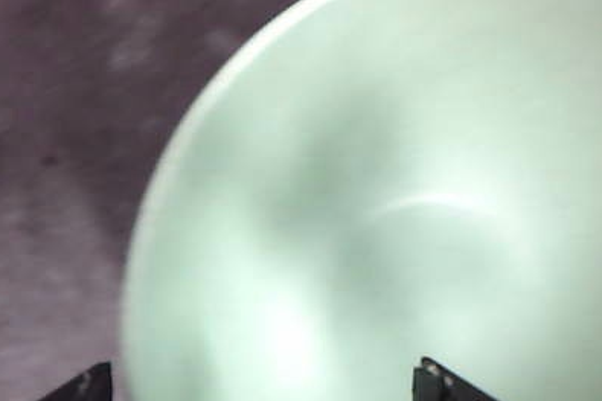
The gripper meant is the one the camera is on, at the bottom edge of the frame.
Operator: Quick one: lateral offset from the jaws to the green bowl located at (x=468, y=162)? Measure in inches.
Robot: Right 2.5 in
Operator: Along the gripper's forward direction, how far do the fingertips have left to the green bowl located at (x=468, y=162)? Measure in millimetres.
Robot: ~96 mm
